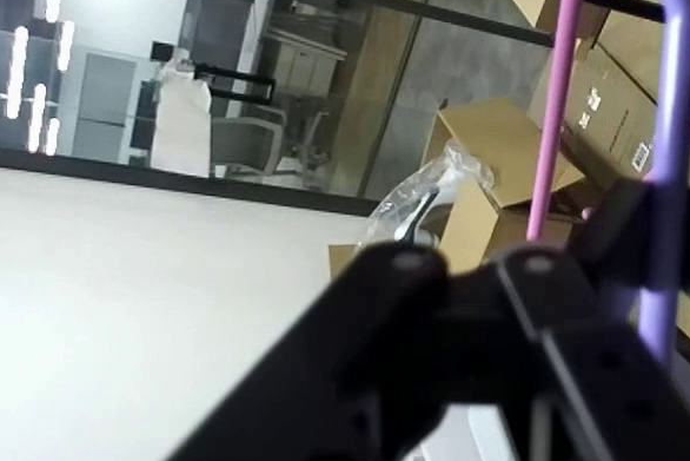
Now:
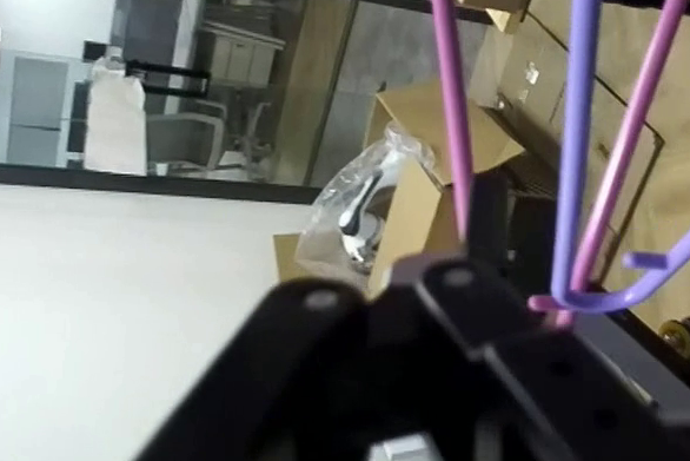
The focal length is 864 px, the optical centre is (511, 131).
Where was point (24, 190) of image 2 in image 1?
[89, 184]
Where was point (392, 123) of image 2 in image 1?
[452, 140]
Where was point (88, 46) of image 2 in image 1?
[156, 46]
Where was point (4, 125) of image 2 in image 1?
[71, 118]
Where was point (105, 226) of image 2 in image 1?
[164, 225]
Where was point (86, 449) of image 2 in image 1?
[133, 444]
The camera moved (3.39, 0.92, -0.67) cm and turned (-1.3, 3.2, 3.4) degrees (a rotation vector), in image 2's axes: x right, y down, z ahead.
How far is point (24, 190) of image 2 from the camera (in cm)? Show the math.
Match in image 1: (89, 184)
Lens distortion: small
Corrected for the turn = (89, 184) rotated by (1.3, -3.2, -3.4) degrees = (32, 193)
Shift in x = 32 - 24 = 8 px, too small to triangulate
Depth ≈ 362.4 cm
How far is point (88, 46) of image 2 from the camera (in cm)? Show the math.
Match in image 1: (156, 46)
Lens distortion: small
Corrected for the turn = (156, 46) rotated by (1.3, -3.2, -3.4) degrees = (92, 47)
Shift in x = 92 - 88 = 4 px, too small to triangulate
Depth ≈ 410.5 cm
